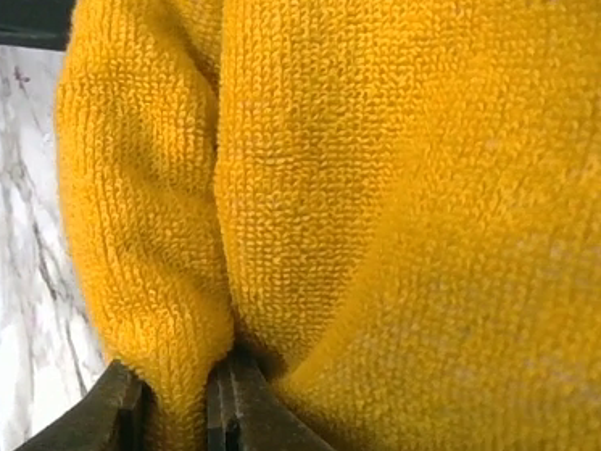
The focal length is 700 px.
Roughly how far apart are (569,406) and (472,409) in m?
0.013

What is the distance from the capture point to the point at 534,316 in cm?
10.0

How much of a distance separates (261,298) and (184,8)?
0.056 metres

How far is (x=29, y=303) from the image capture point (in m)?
0.239

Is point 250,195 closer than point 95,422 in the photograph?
No

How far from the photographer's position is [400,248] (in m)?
0.112

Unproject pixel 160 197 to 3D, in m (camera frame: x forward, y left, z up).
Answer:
(0.123, 0.025, 0.005)

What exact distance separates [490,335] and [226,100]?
0.059 metres

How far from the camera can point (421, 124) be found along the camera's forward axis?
112 millimetres

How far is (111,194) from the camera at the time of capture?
0.397 ft

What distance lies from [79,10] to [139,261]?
5.1cm

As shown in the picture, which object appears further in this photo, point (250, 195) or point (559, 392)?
point (250, 195)

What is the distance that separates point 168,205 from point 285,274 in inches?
0.96

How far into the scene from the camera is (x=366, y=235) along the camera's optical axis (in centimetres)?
11.9

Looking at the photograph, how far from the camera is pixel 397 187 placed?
11.5 cm

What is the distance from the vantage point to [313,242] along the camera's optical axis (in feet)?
0.394

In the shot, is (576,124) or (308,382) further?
(308,382)

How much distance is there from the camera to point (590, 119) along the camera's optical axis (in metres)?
0.097

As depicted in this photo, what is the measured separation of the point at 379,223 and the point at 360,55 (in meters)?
0.027

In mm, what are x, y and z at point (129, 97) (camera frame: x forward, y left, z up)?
(126, 31, 23)

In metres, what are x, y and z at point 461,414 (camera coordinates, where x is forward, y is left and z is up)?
(0.106, -0.024, -0.028)
